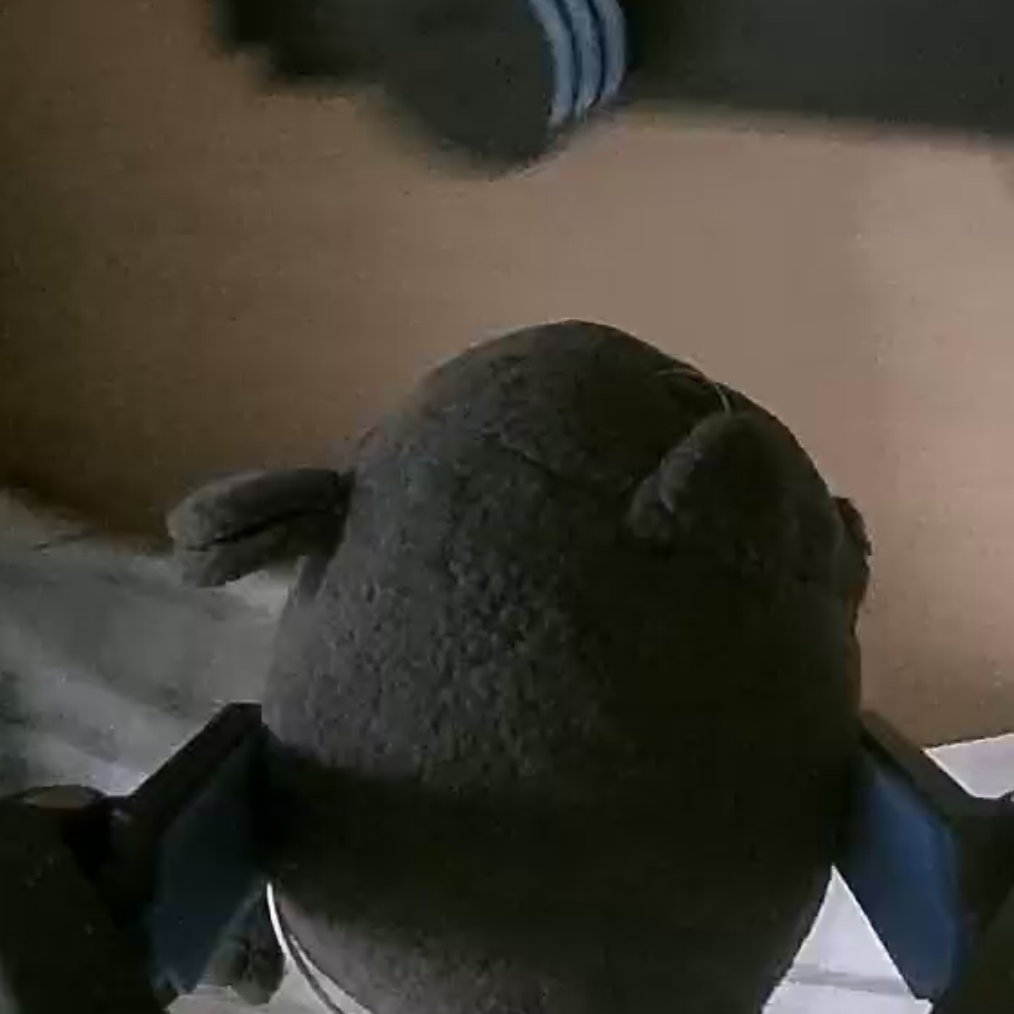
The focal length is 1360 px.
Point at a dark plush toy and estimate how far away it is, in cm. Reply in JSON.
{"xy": [563, 677], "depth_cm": 10.9}
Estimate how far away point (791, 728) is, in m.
0.114
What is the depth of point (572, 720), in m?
0.108
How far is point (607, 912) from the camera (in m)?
0.109
